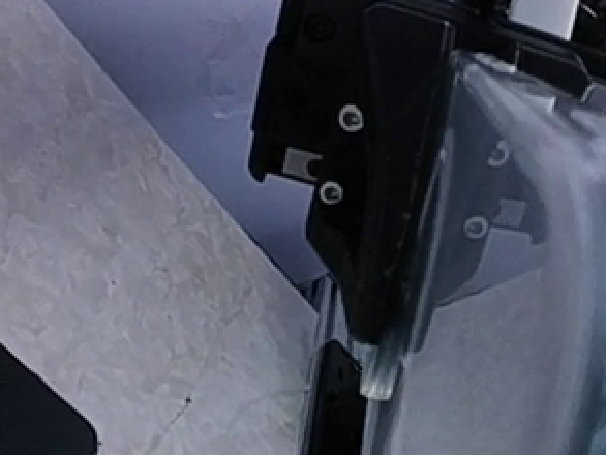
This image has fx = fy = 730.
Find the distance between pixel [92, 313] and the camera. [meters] 0.412 m
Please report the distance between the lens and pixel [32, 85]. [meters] 0.499 m
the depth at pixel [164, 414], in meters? 0.411 m
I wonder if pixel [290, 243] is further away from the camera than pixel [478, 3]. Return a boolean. true
